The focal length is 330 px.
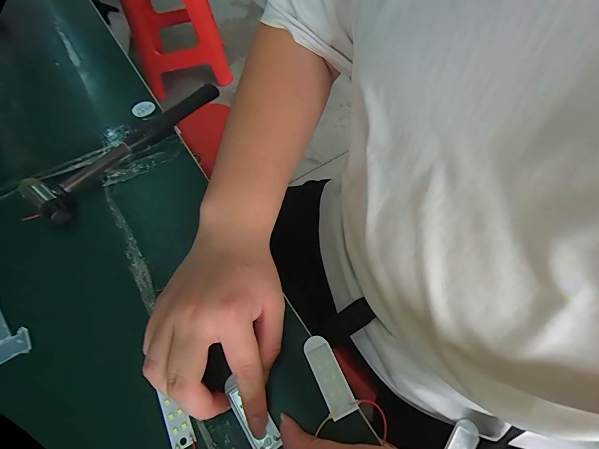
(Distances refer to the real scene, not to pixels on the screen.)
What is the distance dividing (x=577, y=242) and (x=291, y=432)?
198 millimetres

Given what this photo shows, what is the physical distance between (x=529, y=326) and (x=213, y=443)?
216mm

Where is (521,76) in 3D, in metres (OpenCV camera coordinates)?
(0.099, -0.066, 0.148)

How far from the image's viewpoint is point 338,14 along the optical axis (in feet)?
0.928

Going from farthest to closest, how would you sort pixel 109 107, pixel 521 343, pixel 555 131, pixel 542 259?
pixel 109 107
pixel 521 343
pixel 542 259
pixel 555 131

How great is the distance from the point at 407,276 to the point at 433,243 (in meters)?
0.035

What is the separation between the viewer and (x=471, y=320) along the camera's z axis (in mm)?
211

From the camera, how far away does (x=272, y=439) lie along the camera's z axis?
0.228 meters

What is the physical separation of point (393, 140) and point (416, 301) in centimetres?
11.5

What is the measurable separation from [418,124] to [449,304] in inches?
4.65

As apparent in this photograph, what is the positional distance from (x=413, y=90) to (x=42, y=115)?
2.187 feet

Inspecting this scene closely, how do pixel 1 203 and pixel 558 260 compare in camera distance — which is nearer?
pixel 558 260

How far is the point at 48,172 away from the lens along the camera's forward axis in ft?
1.177

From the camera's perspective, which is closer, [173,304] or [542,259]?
[542,259]

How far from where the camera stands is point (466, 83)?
0.552 feet

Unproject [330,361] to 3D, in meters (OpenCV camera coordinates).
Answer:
(0.024, 0.104, 0.251)

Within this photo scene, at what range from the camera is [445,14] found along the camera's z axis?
0.162 metres

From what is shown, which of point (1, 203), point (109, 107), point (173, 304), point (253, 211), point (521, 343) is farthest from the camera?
point (109, 107)

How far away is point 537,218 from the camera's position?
162mm

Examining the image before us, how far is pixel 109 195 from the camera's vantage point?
342 mm

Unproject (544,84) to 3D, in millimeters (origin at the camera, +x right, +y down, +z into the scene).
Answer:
(105, -60, 142)

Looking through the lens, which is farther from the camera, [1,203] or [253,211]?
[1,203]

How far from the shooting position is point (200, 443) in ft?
0.755
